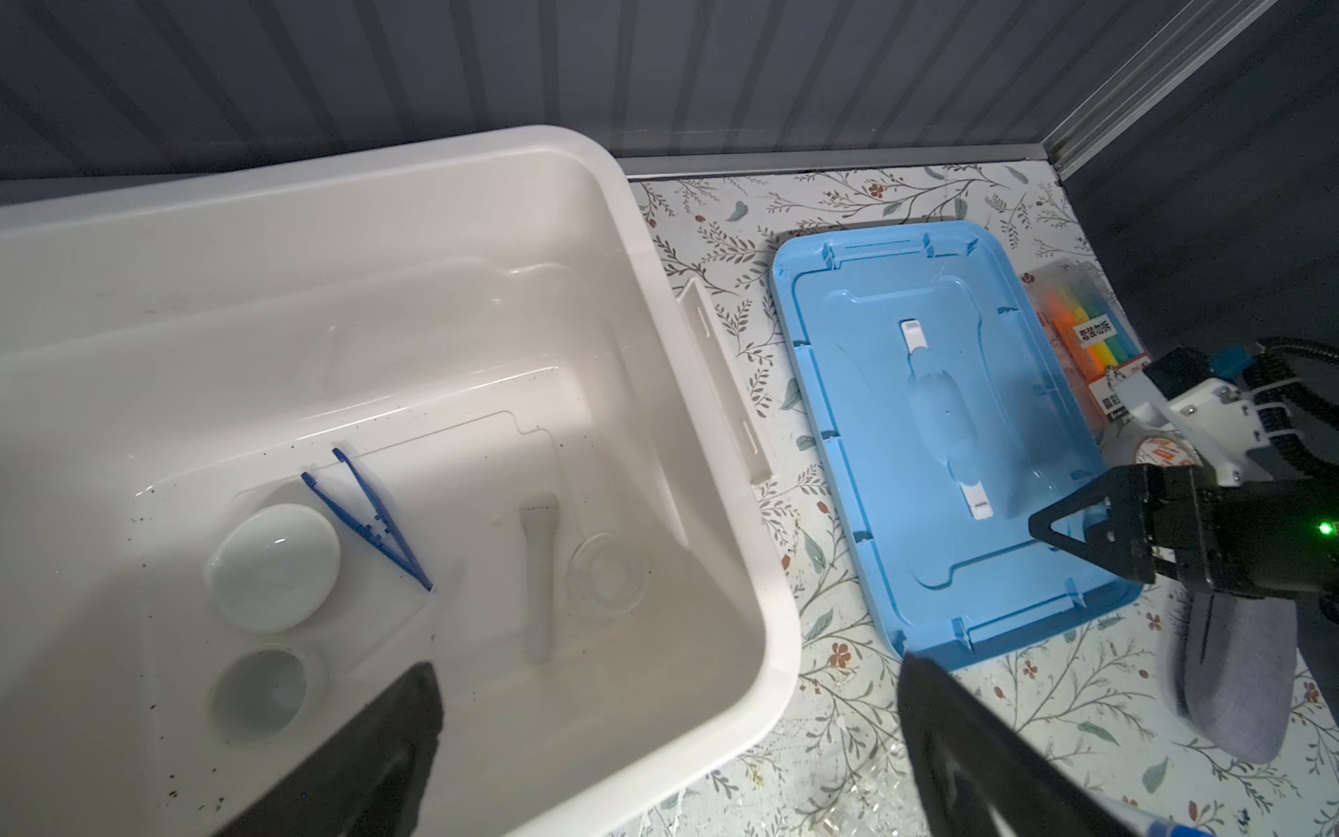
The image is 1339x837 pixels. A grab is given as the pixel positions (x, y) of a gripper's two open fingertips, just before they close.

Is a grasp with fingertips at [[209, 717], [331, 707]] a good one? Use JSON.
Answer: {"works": true}

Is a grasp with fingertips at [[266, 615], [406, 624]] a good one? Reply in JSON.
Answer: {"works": false, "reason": "slips"}

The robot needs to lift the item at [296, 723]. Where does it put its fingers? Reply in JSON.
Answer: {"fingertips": [[206, 677], [354, 692]]}

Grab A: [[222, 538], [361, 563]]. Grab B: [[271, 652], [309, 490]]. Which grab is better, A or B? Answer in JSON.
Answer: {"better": "A", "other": "blocked"}

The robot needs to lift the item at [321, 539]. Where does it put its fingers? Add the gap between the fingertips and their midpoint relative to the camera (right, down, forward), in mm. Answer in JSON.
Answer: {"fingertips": [[213, 630], [373, 536]], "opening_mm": 89, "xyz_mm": [-220, 89, 277]}

